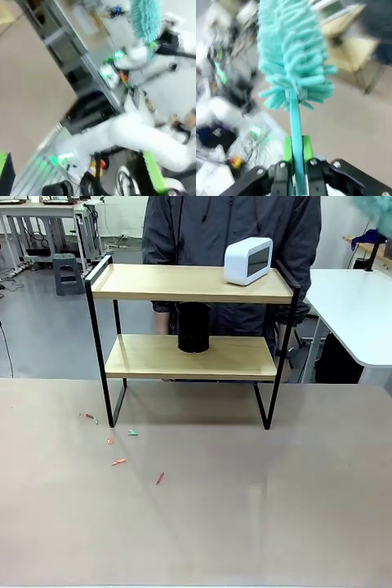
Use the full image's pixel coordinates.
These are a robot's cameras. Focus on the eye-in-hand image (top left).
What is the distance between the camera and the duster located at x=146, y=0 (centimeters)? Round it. 54
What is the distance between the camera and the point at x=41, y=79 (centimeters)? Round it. 89
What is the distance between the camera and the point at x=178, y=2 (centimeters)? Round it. 295
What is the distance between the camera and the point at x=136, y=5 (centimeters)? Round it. 56
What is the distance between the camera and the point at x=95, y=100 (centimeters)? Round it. 237
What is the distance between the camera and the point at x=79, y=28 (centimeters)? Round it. 186
